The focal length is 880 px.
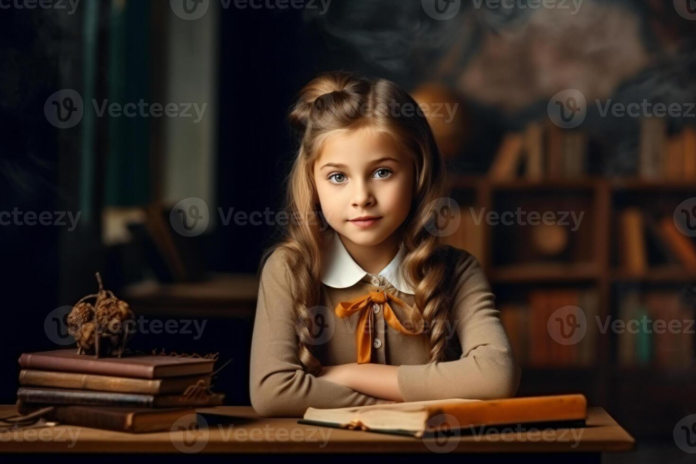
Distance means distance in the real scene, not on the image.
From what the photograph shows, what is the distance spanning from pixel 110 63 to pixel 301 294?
2152mm

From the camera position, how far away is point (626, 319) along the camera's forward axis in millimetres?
4770

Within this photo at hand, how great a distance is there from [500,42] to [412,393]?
3741 mm

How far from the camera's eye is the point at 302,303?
1813 mm

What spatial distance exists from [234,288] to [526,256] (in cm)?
194

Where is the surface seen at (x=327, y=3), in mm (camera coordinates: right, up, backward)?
(-119, 1352, -5199)

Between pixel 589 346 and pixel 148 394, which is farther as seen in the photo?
pixel 589 346

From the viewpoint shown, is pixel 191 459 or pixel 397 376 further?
pixel 397 376

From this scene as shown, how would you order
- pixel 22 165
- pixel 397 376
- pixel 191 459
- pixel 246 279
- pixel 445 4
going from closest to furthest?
pixel 191 459
pixel 397 376
pixel 22 165
pixel 246 279
pixel 445 4

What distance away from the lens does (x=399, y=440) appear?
1409 millimetres

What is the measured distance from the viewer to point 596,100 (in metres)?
4.99

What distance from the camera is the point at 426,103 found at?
15.7 ft

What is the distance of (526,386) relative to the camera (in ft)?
15.5

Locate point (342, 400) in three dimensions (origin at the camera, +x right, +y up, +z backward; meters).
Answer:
(-0.01, -0.33, -1.70)

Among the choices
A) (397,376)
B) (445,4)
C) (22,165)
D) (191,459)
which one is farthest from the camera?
(445,4)

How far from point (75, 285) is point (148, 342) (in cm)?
34

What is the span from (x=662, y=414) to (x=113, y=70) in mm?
3290

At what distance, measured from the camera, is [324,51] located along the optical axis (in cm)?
507

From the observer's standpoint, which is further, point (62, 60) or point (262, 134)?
point (262, 134)

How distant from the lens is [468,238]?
471 centimetres

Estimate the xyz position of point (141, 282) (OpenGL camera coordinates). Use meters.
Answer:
(-0.91, -0.22, -3.88)

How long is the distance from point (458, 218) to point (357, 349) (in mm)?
2872

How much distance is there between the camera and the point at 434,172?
6.23ft
